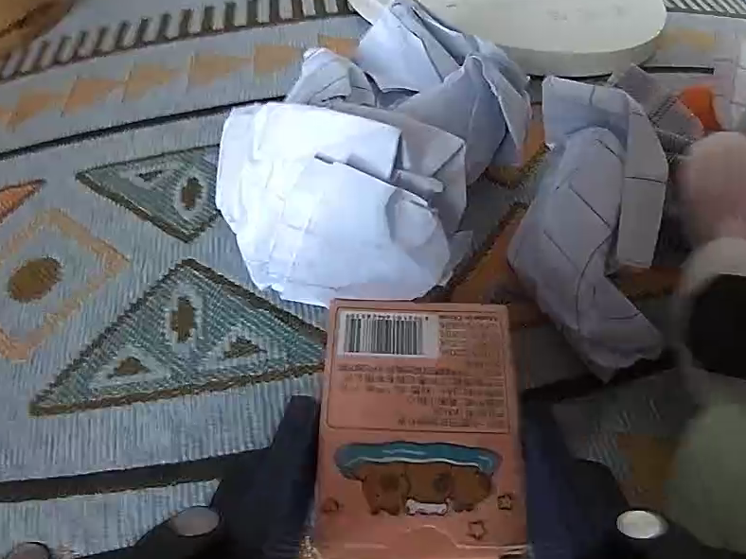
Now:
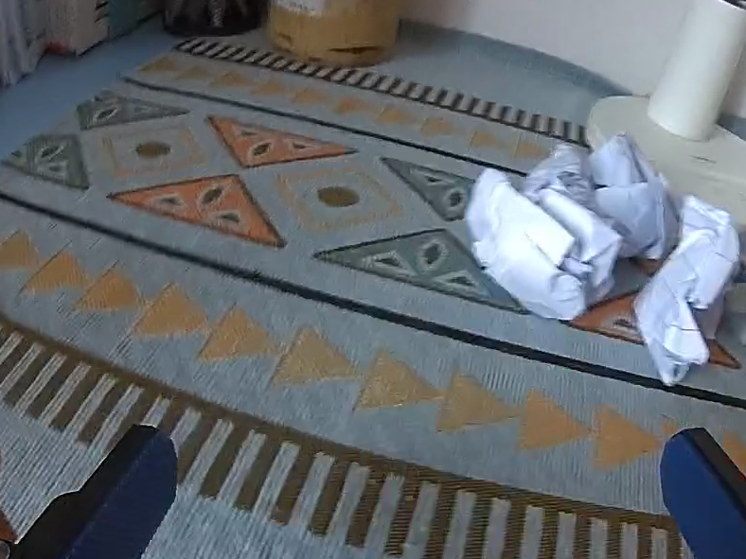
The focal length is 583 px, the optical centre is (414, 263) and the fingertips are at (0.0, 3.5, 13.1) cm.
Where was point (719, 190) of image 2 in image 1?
[555, 14]
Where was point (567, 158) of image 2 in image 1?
[332, 69]
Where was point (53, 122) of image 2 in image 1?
out of view
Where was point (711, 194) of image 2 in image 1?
[548, 24]
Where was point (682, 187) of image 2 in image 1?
[512, 41]
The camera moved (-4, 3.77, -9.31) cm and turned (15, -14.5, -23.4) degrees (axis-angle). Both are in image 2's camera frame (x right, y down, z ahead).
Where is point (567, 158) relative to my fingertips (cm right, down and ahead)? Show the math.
Match in image 1: (332, 69)
Lens distortion: small
With the camera's turn undone = (332, 69) rotated by (-15, 14.5, 23.4) degrees = (528, 238)
Shift in y = 238 - 158 = 80 px
Pixels from centre = 238 - 263 = -25 px
Depth = (focal length * move down - pixels from centre * move ahead) / shift = (583 * 3.77 - (-25) * (-9.31)) / 80 = (2197.91 - 232.75) / 80 = 1965.16 / 80 = 24.6 cm
Right of the camera: about 6.7 cm
Down from the camera: about -4.6 cm
Offset = (right, down, depth) - fingertips = (6.7, -4.6, 24.6) - (0.0, 3.5, 13.1) = (6.7, -8.1, 11.5) cm
Is that point where the fingertips would close? no
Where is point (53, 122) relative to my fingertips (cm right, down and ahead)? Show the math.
Match in image 1: out of view, so can't triangulate
Depth by eye: about 27.1 cm
Right of the camera: about -19.9 cm
Down from the camera: about -7.8 cm
Offset = (right, down, depth) - fingertips = (-19.9, -7.8, 27.1) - (0.0, 3.5, 13.1) = (-19.9, -11.3, 14.0) cm
Is that point where the fingertips would close? no
